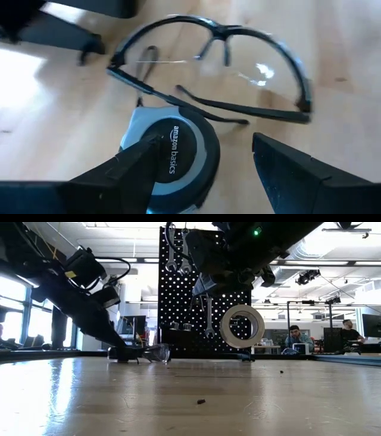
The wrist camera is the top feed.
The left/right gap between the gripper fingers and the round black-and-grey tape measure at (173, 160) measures 2 centimeters left.
